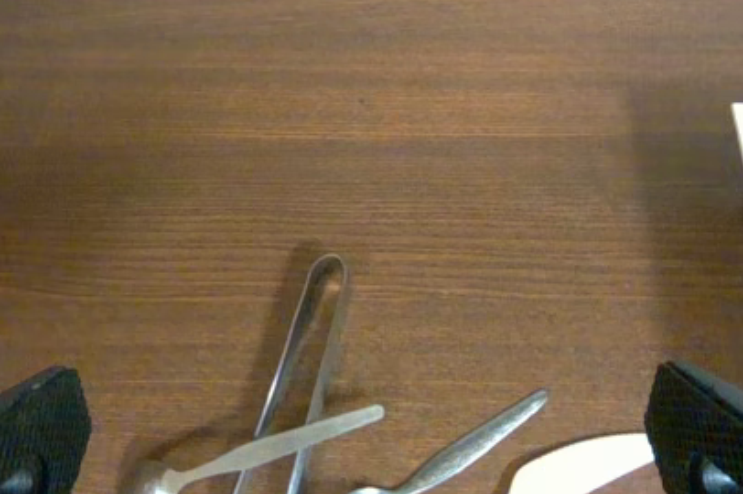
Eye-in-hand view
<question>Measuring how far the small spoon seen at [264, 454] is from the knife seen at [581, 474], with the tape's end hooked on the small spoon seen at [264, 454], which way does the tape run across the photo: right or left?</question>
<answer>Right</answer>
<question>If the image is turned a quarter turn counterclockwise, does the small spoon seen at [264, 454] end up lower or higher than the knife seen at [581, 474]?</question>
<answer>Lower</answer>
